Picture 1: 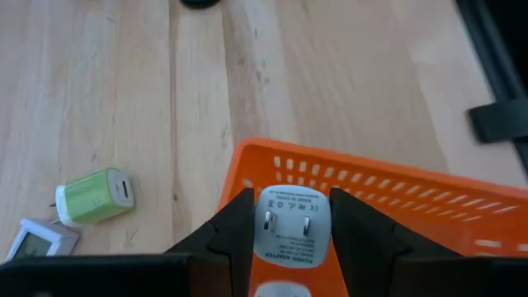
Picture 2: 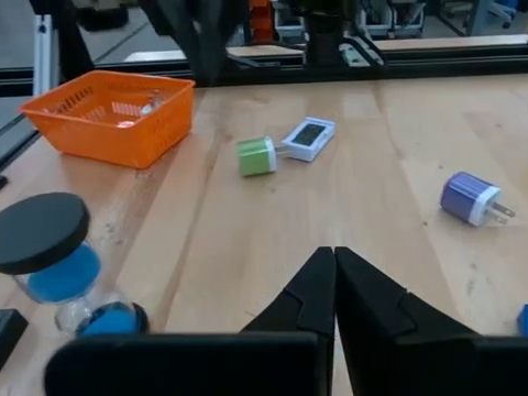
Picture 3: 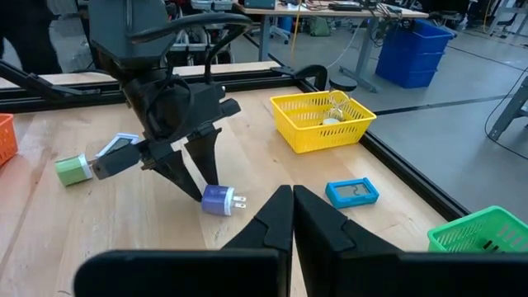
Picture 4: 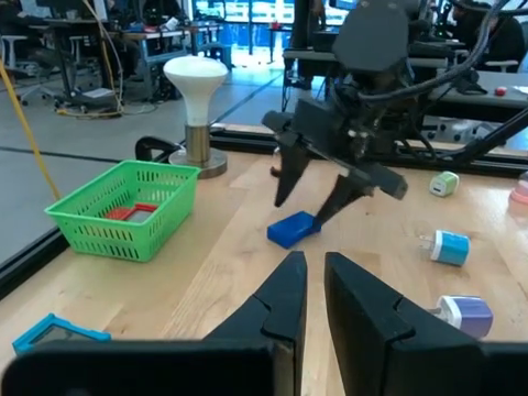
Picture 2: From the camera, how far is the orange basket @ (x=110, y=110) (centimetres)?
47.6

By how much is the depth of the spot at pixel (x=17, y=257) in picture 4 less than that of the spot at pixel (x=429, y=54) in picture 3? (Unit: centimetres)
226.6

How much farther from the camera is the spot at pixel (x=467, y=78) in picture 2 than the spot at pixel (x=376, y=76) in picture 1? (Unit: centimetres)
29.1

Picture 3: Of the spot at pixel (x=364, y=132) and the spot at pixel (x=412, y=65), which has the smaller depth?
spot at pixel (x=364, y=132)

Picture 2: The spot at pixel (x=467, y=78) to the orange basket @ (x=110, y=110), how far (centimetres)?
49.0

